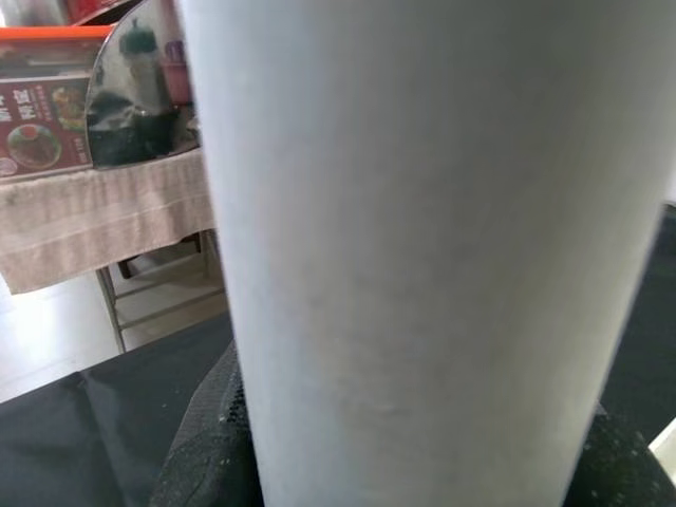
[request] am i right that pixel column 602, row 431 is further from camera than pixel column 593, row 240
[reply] yes
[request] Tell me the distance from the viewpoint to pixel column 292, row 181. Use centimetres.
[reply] 4.1 centimeters
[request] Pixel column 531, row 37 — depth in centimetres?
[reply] 3.4 centimeters
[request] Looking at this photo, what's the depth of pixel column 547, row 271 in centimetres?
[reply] 4.3 centimeters
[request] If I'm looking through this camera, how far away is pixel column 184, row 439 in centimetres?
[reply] 6.1 centimeters
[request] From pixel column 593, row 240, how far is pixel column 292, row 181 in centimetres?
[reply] 3.1 centimeters
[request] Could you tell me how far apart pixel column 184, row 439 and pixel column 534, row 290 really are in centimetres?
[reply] 5.2 centimeters
